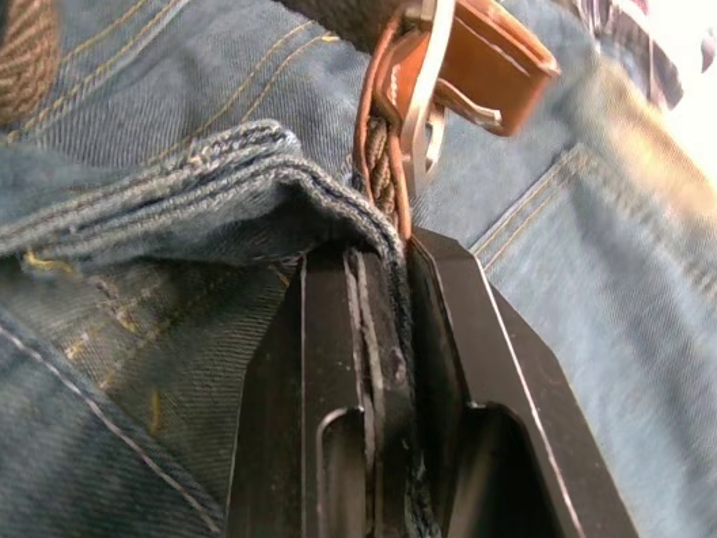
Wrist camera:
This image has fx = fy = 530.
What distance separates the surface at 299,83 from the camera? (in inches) 7.1 in
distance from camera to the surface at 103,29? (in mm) 156 mm
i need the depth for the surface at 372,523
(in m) 0.064 m
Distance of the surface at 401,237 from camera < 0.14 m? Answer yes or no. yes
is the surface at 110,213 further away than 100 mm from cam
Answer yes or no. no
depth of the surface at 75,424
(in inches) 3.3 in
